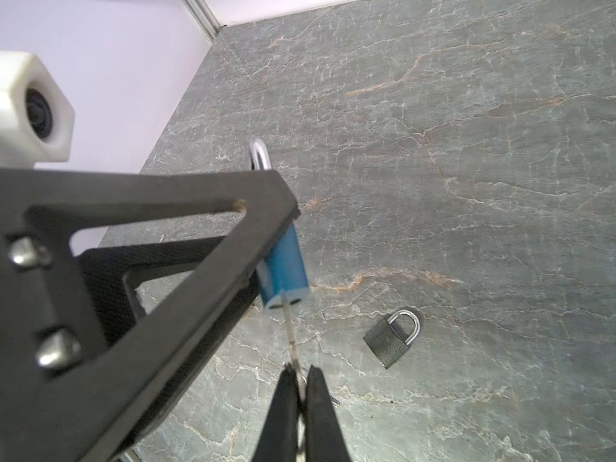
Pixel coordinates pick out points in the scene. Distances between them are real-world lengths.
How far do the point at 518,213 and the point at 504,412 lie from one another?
0.519ft

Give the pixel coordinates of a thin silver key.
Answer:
(289,325)

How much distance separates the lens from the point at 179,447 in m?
0.326

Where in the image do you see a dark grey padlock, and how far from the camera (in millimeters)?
(389, 338), 267 millimeters

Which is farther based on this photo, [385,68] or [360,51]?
[360,51]

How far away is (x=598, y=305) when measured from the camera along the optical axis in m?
0.230

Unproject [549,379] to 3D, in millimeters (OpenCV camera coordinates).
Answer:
(181, 105, 226)

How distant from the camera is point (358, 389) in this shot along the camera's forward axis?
0.902 ft

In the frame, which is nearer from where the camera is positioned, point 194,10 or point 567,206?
point 567,206

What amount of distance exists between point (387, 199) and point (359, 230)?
4.7 cm

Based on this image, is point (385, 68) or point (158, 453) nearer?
point (158, 453)

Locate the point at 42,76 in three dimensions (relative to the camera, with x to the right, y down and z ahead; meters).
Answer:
(-0.105, -0.057, 0.108)

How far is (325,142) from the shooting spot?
401 millimetres

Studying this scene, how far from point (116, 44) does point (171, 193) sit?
2.172 feet

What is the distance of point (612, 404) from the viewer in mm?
209

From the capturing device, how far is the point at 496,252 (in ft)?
0.886

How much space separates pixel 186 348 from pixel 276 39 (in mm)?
610

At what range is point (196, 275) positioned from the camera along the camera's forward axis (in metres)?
0.070

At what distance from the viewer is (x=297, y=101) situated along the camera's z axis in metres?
0.458
